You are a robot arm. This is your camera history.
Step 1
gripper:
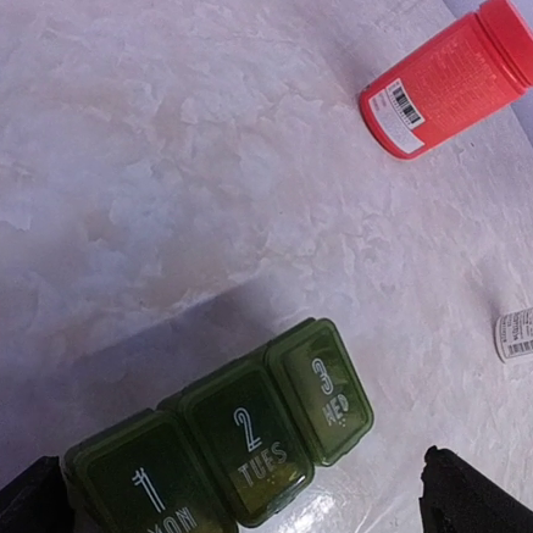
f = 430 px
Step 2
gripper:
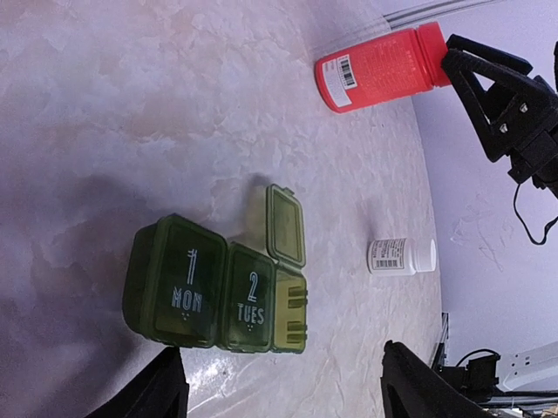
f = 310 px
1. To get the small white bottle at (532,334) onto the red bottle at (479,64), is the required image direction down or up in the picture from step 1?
up
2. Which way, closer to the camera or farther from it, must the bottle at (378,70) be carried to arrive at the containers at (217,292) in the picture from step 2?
closer
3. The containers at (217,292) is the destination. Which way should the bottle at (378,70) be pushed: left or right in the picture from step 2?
left
